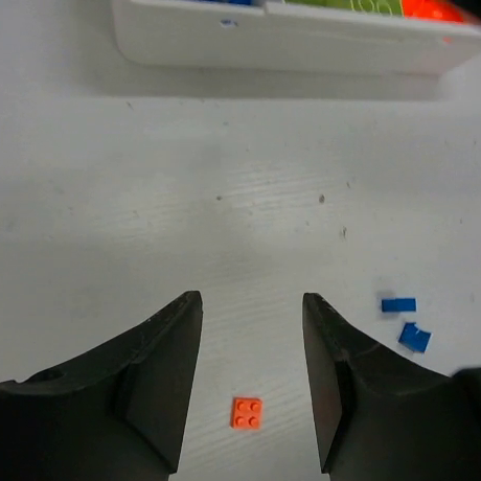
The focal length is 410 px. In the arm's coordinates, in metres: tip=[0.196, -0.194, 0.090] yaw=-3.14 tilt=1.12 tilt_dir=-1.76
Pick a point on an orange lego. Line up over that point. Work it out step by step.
Orange lego: pixel (246, 413)
Going straight down, the gripper lands at: (205, 315)
Error right in the image ≈ 0.026 m
Error up in the image ≈ -0.055 m
Image right, in the arm's axes = (cos(yaw), sin(yaw)) = (cos(-3.14), sin(-3.14)) = (-1.000, -0.002)
Image up, in the arm's axes = (-sin(yaw), cos(yaw)) = (0.002, -1.000)
Move = error right × image right + error up × image up = 0.026 × (-1.000, -0.002) + (-0.055) × (0.002, -1.000) = (-0.026, 0.055) m
Target = tip + move = (0.196, -0.194) + (-0.026, 0.055) = (0.170, -0.139) m
Distance to move = √((-0.026)² + 0.055²) = 0.061 m
Lined up before the move (within 0.02 m)? 0.061 ≥ 0.02, so no
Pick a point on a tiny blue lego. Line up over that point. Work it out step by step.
Tiny blue lego: pixel (390, 303)
Going straight down, the gripper lands at: (205, 315)
Error right in the image ≈ 0.124 m
Error up in the image ≈ 0.010 m
Image right, in the arm's axes = (cos(yaw), sin(yaw)) = (cos(-3.14), sin(-3.14)) = (-1.000, -0.002)
Image up, in the arm's axes = (-sin(yaw), cos(yaw)) = (0.002, -1.000)
Move = error right × image right + error up × image up = 0.124 × (-1.000, -0.002) + 0.010 × (0.002, -1.000) = (-0.124, -0.010) m
Target = tip + move = (0.196, -0.194) + (-0.124, -0.010) = (0.072, -0.204) m
Distance to move = √((-0.124)² + (-0.010)²) = 0.124 m
Lined up before the move (within 0.02 m)? 0.124 ≥ 0.02, so no
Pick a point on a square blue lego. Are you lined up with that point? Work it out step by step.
Square blue lego: pixel (413, 339)
Going straight down, the gripper lands at: (205, 315)
Error right in the image ≈ 0.143 m
Error up in the image ≈ -0.014 m
Image right, in the arm's axes = (cos(yaw), sin(yaw)) = (cos(-3.14), sin(-3.14)) = (-1.000, -0.002)
Image up, in the arm's axes = (-sin(yaw), cos(yaw)) = (0.002, -1.000)
Move = error right × image right + error up × image up = 0.143 × (-1.000, -0.002) + (-0.014) × (0.002, -1.000) = (-0.143, 0.014) m
Target = tip + move = (0.196, -0.194) + (-0.143, 0.014) = (0.053, -0.180) m
Distance to move = √((-0.143)² + 0.014²) = 0.144 m
Lined up (within 0.02 m)? 0.144 ≥ 0.02, so no
